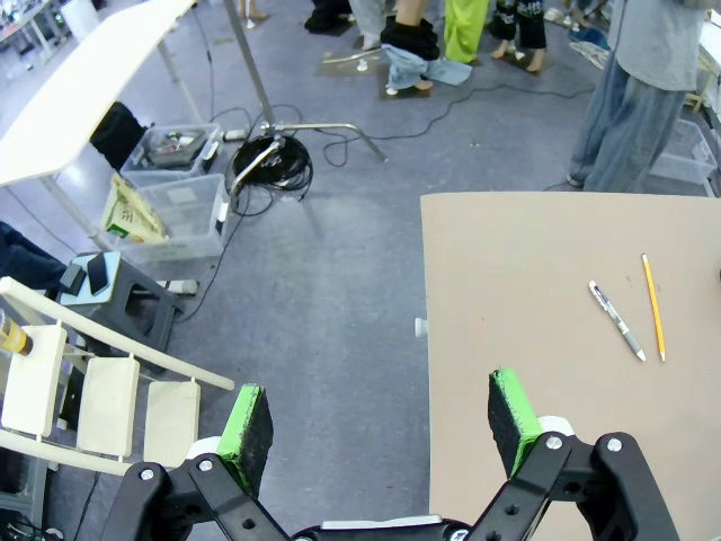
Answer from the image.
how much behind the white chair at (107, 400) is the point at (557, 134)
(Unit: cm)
85.0 cm

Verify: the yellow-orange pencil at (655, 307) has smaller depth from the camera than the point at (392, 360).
Yep

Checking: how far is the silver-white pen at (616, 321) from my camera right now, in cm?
49.5 cm

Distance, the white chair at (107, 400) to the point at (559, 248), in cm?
122.2 cm

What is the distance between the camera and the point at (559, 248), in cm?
56.8 cm

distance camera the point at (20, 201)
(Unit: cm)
220.6 cm

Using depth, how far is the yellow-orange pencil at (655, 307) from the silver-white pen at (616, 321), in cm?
7.8 cm

